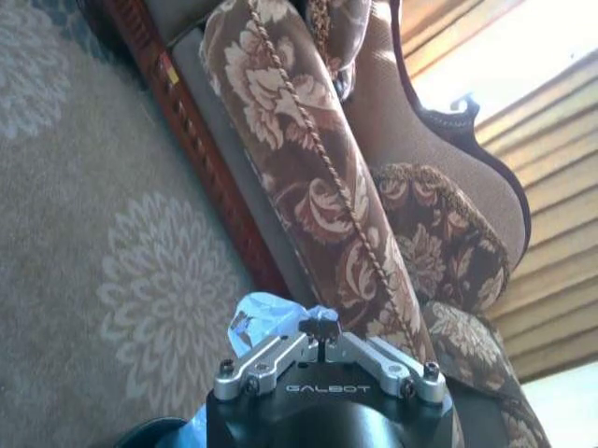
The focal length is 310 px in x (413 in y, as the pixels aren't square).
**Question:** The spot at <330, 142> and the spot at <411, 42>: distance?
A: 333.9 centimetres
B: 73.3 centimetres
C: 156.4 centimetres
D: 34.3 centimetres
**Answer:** C

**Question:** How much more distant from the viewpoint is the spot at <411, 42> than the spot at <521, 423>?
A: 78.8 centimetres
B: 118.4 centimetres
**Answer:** A

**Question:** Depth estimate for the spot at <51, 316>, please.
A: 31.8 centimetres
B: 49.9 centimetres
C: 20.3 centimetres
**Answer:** B

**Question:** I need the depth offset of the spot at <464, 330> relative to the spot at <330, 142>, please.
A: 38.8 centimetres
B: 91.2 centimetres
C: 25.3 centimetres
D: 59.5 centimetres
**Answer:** D

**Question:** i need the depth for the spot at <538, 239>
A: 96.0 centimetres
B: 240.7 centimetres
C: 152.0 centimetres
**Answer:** B

